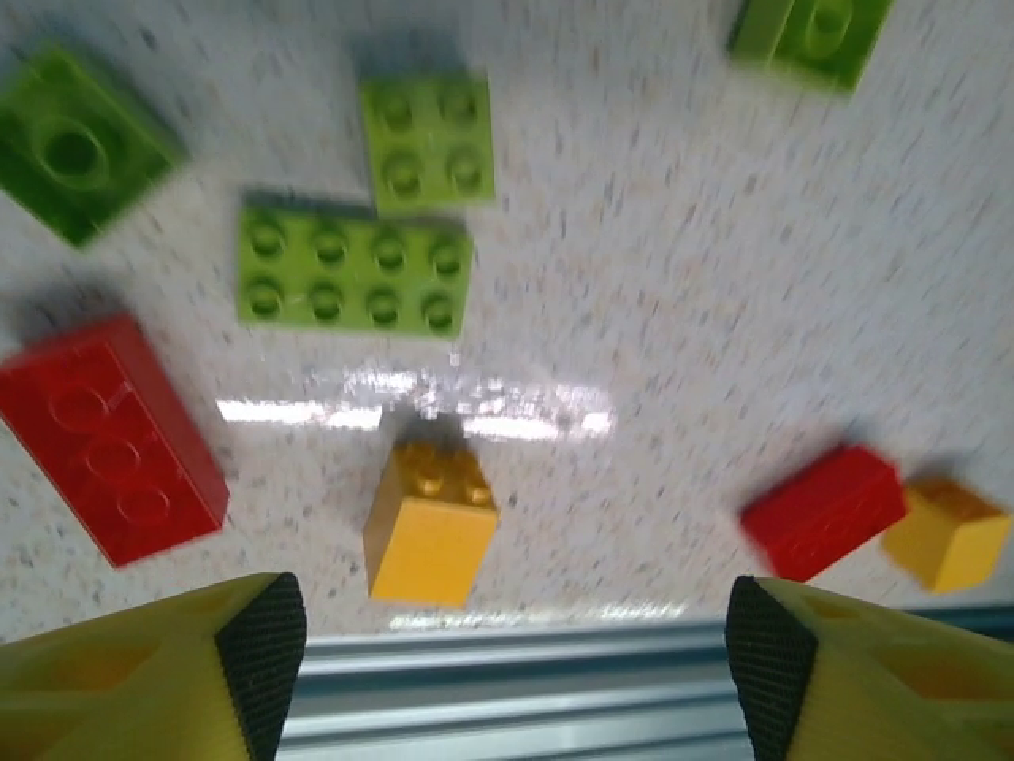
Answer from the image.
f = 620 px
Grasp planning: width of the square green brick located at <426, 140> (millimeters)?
The square green brick located at <426, 140>: about 31 millimeters.
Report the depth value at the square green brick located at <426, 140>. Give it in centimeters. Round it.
Somewhere near 15 centimeters.
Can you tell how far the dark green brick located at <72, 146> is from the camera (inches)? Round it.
Roughly 5 inches.
